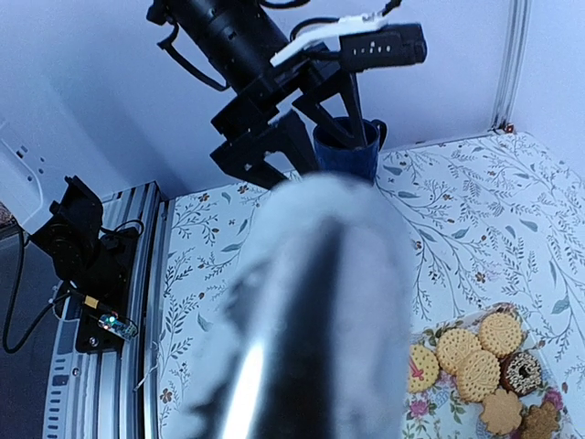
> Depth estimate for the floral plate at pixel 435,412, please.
around 22 cm
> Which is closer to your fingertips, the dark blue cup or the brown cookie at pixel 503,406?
the brown cookie
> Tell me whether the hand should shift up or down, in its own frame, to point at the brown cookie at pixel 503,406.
down
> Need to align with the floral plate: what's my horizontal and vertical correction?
12 cm to the right / 16 cm down
